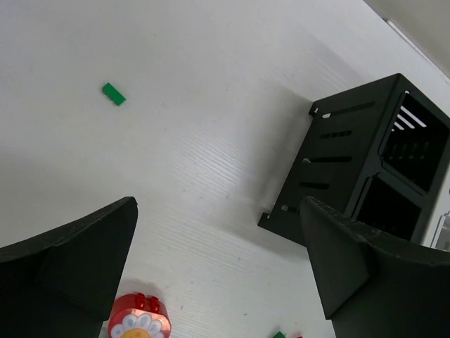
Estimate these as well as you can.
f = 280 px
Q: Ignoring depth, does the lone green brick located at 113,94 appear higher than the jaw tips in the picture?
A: yes
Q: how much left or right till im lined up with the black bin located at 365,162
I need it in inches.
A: 5.2 in right
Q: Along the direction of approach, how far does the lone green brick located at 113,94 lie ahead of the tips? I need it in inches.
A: 6.6 in
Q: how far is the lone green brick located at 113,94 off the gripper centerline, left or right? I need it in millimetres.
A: 114 mm left
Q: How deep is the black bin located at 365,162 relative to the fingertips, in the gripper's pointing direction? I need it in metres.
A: 0.082 m
